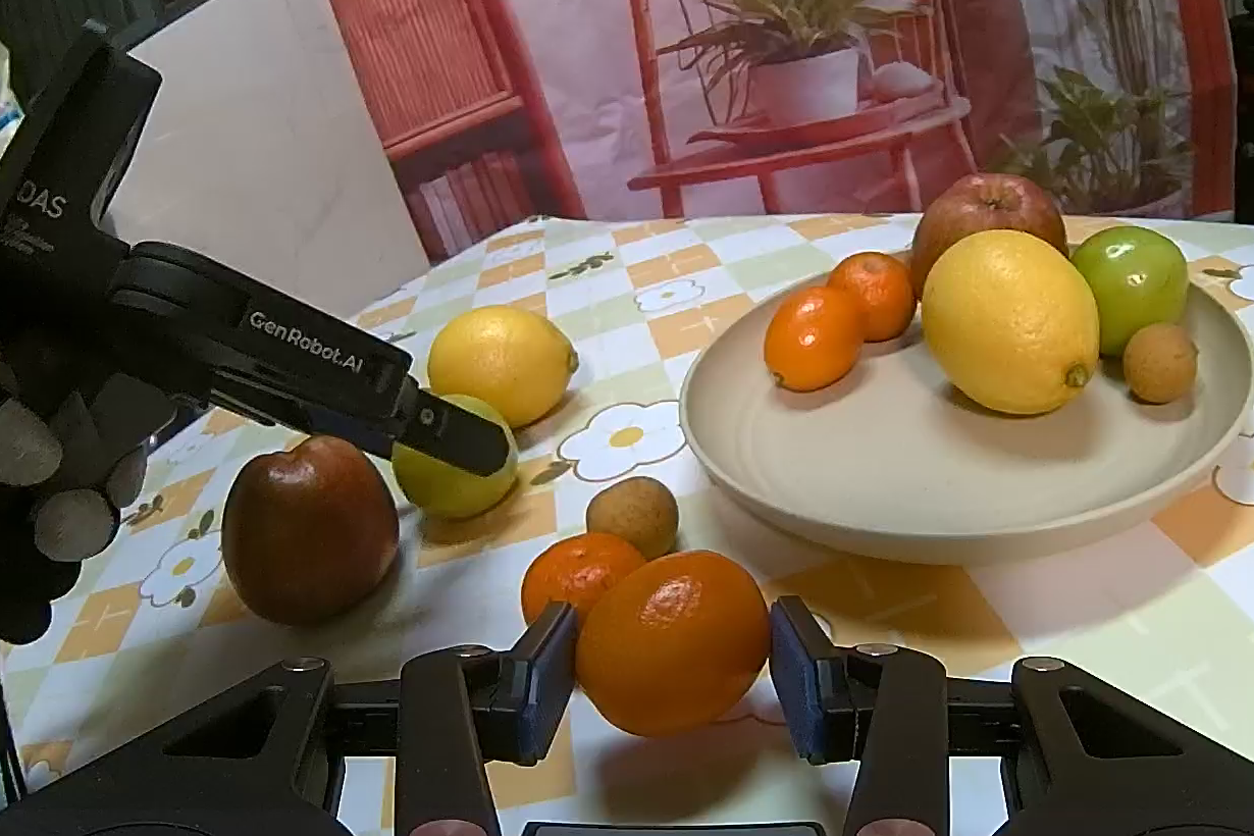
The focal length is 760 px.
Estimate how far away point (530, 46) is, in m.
0.80
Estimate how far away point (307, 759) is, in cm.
6.9
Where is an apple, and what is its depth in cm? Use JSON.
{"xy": [989, 201], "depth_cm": 25.5}
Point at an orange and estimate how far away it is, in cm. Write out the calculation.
Pixel: (671, 647)
Endpoints: (596, 705), (755, 583)
Size in the image = √((755 − 596)² + (705 − 583)²) = 200 px
Real size ≈ 3.6 cm
Depth = focal length × real size ÷ size in the image = 760 × 3.6 ÷ 200 = 13.7 cm
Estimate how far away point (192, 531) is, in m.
0.34
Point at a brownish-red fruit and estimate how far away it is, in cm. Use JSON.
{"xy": [309, 523], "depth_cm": 22.5}
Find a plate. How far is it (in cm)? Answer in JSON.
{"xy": [887, 463], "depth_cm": 23.2}
